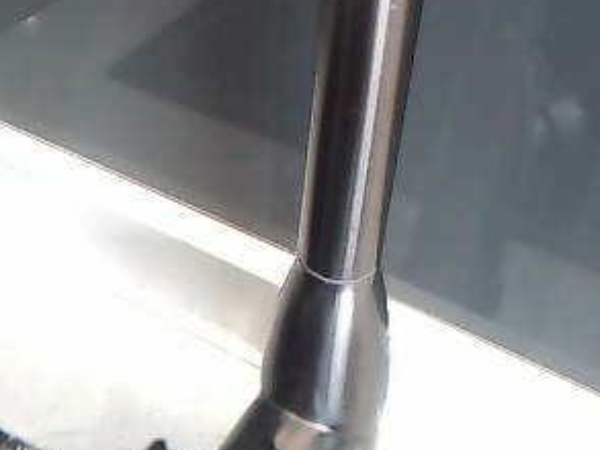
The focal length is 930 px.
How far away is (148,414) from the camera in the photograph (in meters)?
0.400

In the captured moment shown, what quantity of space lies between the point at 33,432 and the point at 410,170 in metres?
0.186

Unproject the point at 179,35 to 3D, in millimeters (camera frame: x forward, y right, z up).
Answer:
(355, -47, 73)

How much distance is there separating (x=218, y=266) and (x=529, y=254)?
136 mm

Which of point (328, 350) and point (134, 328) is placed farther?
point (134, 328)

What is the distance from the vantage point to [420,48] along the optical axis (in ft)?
1.015

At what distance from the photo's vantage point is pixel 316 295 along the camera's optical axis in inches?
10.58

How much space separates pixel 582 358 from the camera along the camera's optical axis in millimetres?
356

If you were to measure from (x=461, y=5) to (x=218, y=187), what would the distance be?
0.149 meters

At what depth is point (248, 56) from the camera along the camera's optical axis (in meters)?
0.343

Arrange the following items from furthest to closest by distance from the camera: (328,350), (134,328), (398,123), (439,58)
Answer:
(134,328)
(439,58)
(328,350)
(398,123)

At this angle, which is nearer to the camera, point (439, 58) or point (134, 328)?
point (439, 58)

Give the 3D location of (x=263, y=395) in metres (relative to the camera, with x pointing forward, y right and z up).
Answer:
(0.307, -0.012, -0.054)

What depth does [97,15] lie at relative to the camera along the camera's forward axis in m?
0.371

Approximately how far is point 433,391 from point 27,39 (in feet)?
0.749

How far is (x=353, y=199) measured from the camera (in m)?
0.242

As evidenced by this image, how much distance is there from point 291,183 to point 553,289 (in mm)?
108

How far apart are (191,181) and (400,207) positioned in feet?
0.330

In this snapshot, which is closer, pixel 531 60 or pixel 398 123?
pixel 398 123

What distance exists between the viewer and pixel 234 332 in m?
0.425

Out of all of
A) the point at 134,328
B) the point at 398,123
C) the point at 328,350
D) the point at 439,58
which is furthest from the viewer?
the point at 134,328

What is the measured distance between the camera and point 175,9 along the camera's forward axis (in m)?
0.347

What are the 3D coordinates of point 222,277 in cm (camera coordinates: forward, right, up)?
(40.9, -3.4, -2.2)
